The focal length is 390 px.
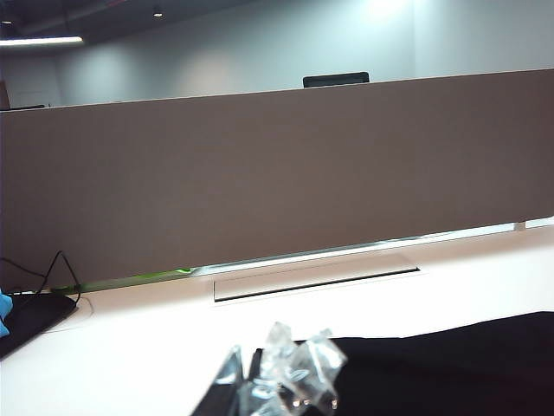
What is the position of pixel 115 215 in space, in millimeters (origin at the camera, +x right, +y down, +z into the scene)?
(-312, 12, 729)

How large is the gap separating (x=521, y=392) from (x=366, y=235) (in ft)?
1.513

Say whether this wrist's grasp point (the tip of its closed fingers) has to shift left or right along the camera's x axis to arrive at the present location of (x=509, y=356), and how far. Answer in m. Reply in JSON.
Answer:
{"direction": "right", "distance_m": 0.254}

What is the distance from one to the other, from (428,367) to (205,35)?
4.723m

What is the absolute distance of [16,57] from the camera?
4.457m

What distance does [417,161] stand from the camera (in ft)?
2.629

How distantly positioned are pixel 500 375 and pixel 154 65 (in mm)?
4848

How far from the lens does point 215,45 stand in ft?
14.844

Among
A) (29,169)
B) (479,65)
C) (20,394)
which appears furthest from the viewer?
(479,65)

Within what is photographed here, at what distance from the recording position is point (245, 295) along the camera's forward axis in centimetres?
67.6

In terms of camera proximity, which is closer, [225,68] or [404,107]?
[404,107]

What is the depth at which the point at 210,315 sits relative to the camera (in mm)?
618

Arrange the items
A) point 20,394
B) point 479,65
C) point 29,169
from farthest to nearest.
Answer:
point 479,65 → point 29,169 → point 20,394

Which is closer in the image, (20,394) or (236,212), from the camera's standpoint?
(20,394)

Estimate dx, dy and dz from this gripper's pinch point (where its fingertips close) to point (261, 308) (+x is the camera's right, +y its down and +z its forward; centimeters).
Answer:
(-2.7, 12.0, 53.1)

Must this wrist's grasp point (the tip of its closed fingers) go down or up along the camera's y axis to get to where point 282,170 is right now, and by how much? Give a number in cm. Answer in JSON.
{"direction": "up", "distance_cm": 11.3}

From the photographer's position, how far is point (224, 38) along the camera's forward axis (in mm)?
4515

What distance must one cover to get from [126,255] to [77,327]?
16.7cm

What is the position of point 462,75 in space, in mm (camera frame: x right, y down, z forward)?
(350, -261, 775)

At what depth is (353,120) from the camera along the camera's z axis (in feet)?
2.487

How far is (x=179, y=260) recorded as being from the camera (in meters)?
0.772

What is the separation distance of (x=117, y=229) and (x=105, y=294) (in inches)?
4.92

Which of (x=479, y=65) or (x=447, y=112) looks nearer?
(x=447, y=112)

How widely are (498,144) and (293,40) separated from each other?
4163 millimetres

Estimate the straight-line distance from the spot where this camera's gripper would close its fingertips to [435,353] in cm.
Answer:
42.1

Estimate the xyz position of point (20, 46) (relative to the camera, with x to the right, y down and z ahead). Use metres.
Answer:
(-2.987, -1.840, 4.441)

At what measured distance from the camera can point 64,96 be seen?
4602 mm
